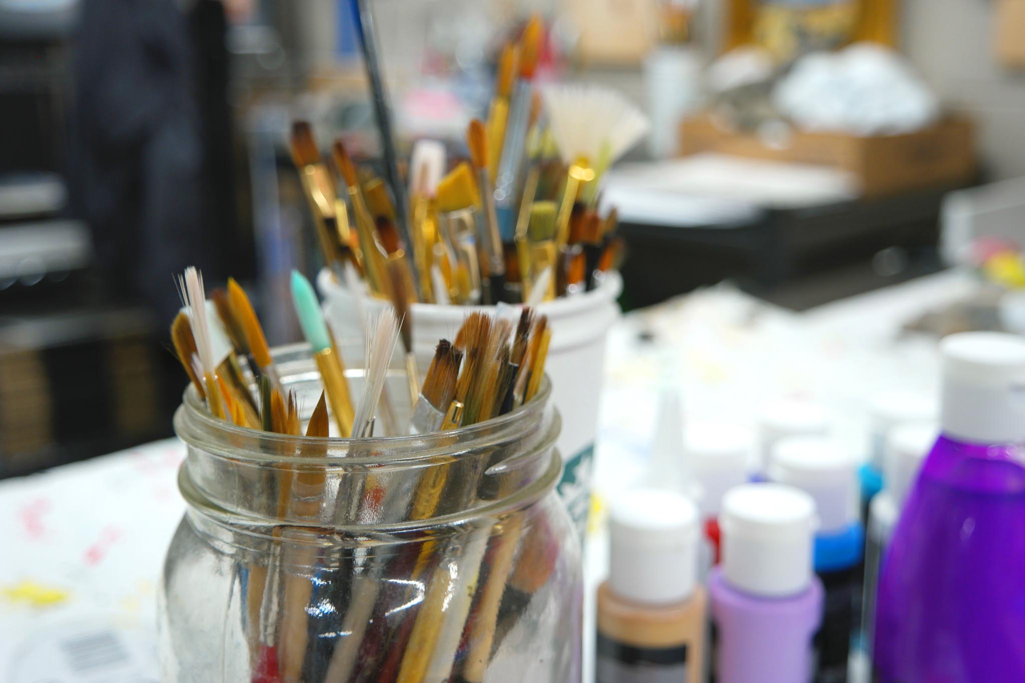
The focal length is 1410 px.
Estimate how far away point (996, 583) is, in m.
0.36
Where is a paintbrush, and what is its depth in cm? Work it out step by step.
Location: (517, 131)
Endpoints: (502, 239), (535, 14)
Apparent size = √((535 − 502)² + (239 − 14)²) = 227 px
Physical size ≈ 7.0 cm
Depth = focal length × physical size ÷ apparent size = 1410 × 7.0 ÷ 227 = 43.5 cm
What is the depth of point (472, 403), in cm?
32.4
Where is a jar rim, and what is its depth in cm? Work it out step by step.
Location: (368, 450)
Endpoints: (177, 434), (540, 419)
Apparent size = √((540 − 177)² + (434 − 419)²) = 363 px
Physical size ≈ 8.0 cm
Depth = focal length × physical size ÷ apparent size = 1410 × 8.0 ÷ 363 = 31.1 cm
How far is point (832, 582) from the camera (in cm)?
39.4
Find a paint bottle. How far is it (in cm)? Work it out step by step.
Location: (892, 504)
Endpoints: (869, 657), (914, 422)
Apparent size = √((914 − 869)² + (657 − 422)²) = 239 px
Physical size ≈ 7.0 cm
Depth = focal length × physical size ÷ apparent size = 1410 × 7.0 ÷ 239 = 41.3 cm
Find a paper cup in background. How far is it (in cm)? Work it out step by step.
Location: (561, 363)
Endpoints: (321, 270), (598, 398)
Apparent size = √((598 − 321)² + (398 − 270)²) = 305 px
Physical size ≈ 8.5 cm
Depth = focal length × physical size ÷ apparent size = 1410 × 8.5 ÷ 305 = 39.3 cm
